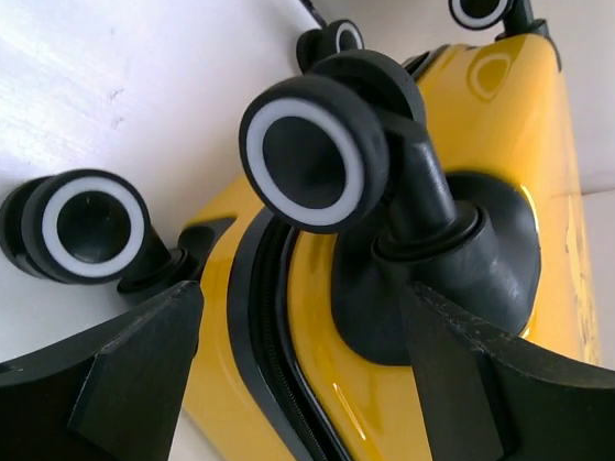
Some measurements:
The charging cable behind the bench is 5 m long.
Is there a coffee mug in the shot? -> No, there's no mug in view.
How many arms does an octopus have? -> Eight arms
If I'm looking through this camera, how far away is the yellow shell at (341, 401)? -> ~17.4 cm
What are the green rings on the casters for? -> The rings are light grey, not green.
how far between the spot at pixel (157, 64) and the black wheel at (314, 153) -> ~21.5 cm
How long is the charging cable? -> 5 m
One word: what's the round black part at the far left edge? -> Wheel
